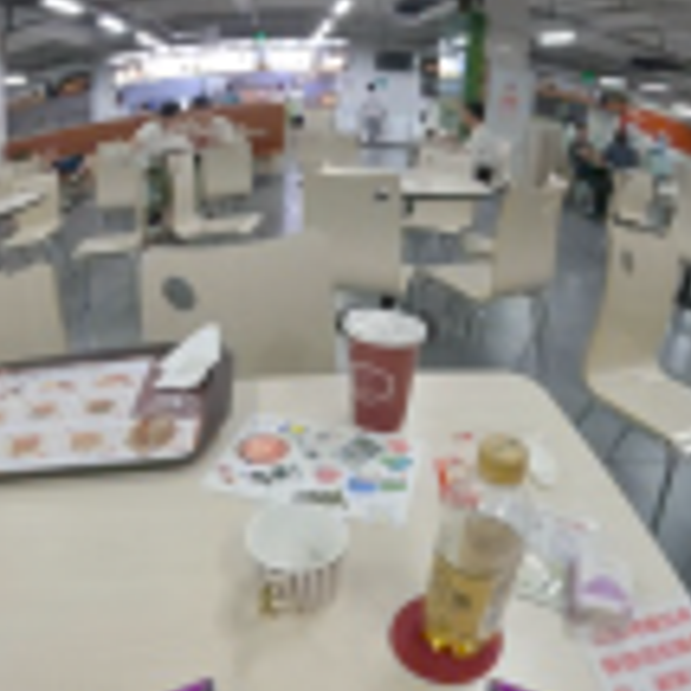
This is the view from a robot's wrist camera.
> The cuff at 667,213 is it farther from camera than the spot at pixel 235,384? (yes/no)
This photo doesn't show any cuff.
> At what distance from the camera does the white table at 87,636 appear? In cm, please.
38 centimeters
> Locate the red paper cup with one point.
384,371
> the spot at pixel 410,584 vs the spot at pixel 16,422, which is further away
the spot at pixel 16,422
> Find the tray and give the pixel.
67,416
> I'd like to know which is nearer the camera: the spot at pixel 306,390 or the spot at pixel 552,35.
the spot at pixel 306,390
